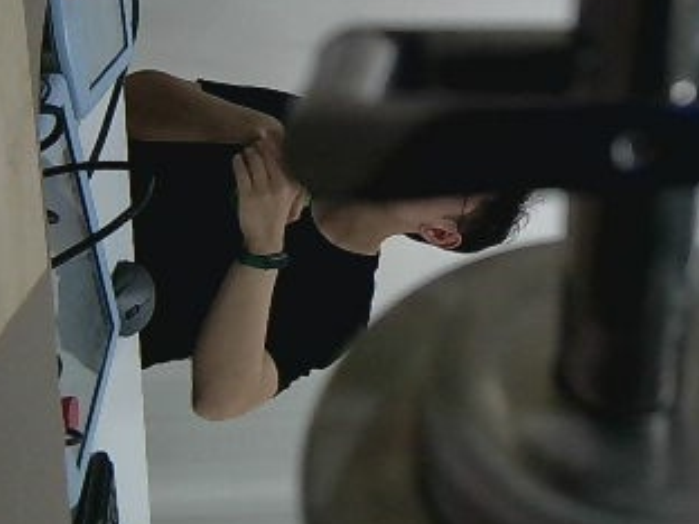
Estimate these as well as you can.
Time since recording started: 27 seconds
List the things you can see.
I can see a person, a computer mouse, black cables, flat blue-edged panels, a small red object and blurry gripper parts.
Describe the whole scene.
The view is turned sideways and shows a person in a black T-shirt at a table, with their hands held together in front of their chest. Cables, a computer mouse and flat panels with blue edges are on the table. Blurry dark gripper parts and a large rounded shape fill much of the right side and hide most of the person's face.
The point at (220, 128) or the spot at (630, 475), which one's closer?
The spot at (630, 475).
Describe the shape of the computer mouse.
The computer mouse is a rounded oval.
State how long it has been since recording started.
27 seconds
